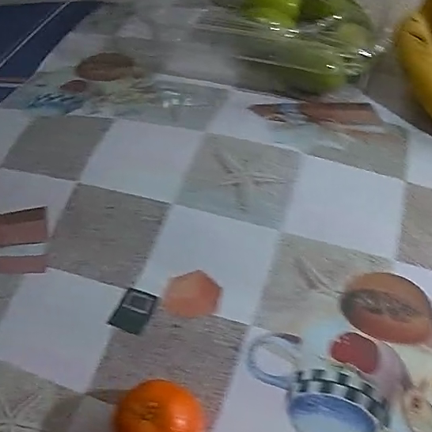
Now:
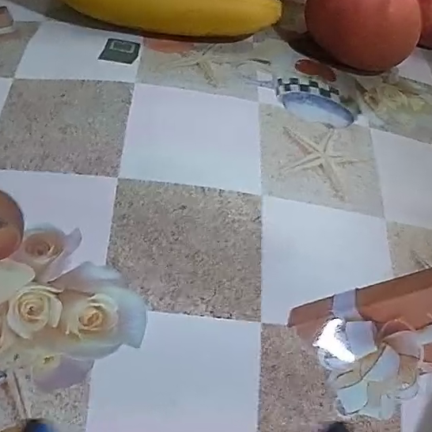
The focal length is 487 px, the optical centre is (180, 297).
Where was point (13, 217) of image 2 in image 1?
[425, 309]
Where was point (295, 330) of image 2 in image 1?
out of view
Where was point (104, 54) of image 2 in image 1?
out of view
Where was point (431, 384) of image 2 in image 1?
out of view
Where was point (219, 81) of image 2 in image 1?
out of view
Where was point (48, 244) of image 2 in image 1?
out of view
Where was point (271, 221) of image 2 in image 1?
out of view
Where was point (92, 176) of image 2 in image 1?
out of view
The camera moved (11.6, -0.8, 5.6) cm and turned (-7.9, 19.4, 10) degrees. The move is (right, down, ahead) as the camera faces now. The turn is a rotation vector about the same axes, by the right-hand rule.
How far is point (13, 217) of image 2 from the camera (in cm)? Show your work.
In image 1: (425, 309)
Lens distortion: too large to triangulate
Depth by eye ≈ 20.4 cm
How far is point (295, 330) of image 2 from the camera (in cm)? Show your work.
In image 1: out of view, so can't triangulate
Depth by eye ≈ 20.0 cm
